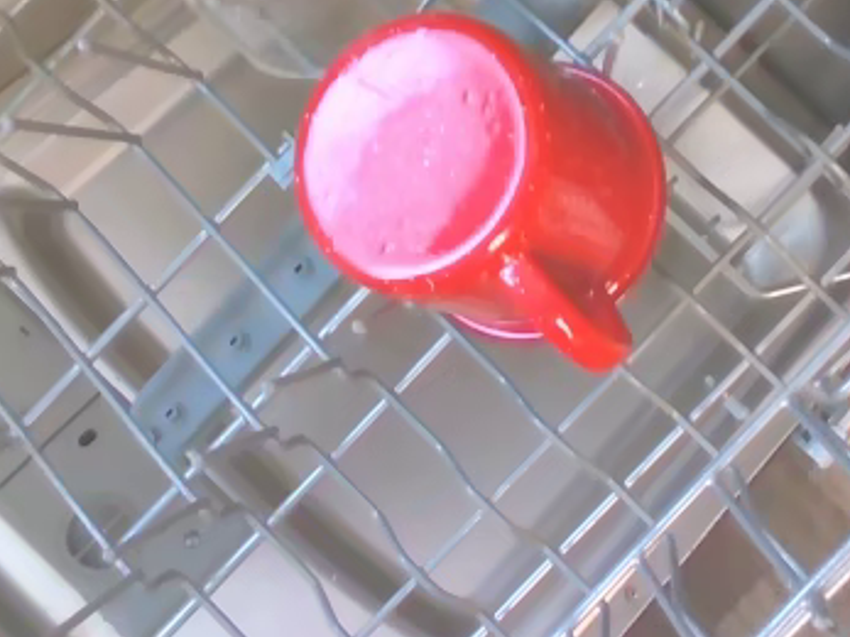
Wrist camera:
Query: How broad is the red mug? Don't use digits.
Result: seven centimetres
Query: What's the end-to-end length of the red mug? Don't use digits.
Result: eleven centimetres
